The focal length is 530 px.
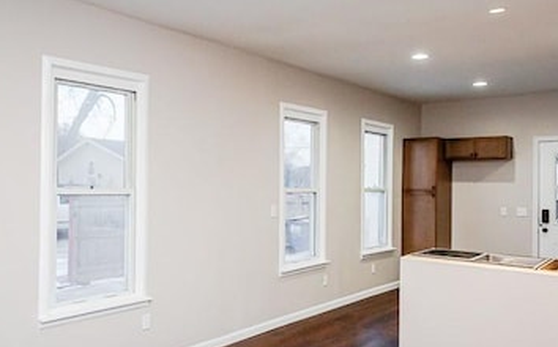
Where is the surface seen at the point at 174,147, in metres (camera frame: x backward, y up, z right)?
(-4.11, 0.20, -0.82)

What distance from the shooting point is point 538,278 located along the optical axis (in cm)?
365

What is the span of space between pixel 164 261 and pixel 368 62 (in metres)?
2.80

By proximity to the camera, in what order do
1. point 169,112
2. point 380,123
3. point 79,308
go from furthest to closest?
point 380,123
point 169,112
point 79,308

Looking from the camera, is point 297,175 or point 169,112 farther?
point 297,175

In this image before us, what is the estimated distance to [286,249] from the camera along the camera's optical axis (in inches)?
214

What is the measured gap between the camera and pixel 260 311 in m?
4.93

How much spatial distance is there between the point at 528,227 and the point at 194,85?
4952 millimetres

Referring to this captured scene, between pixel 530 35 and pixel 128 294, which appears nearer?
pixel 128 294

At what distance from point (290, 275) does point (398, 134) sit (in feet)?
9.62

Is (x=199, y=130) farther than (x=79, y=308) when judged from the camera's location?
Yes

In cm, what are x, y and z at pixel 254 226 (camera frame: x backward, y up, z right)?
(-489, -49, -23)

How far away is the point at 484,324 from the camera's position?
387cm

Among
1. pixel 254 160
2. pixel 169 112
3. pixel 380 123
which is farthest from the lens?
pixel 380 123

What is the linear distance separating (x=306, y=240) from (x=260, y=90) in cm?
174

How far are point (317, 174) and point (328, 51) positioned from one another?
1426 mm

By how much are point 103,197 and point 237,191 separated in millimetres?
1334

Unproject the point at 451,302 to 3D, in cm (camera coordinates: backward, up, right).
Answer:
(-404, -97, 128)

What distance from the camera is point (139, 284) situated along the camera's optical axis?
3831 mm

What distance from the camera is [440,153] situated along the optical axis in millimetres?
7324

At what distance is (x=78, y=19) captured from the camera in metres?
3.47

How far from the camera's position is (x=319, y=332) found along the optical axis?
499cm

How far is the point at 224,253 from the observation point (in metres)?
4.55
